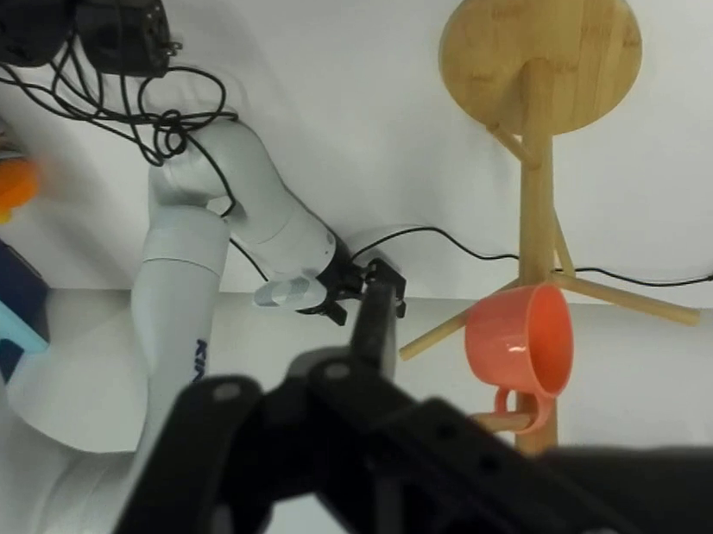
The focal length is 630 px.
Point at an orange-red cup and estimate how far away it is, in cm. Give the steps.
Pixel: (520, 321)
Edge pixels: (507, 291), (539, 427)
Span in pixels = √((539 − 507)² + (427 − 291)²) = 140 px
Actual span ≈ 7.1 cm
Distance from the camera = focal length × actual span / span in pixels = 630 × 7.1 / 140 = 31.9 cm
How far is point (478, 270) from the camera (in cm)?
82.9
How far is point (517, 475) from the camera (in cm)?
8.3
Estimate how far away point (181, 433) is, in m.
0.10
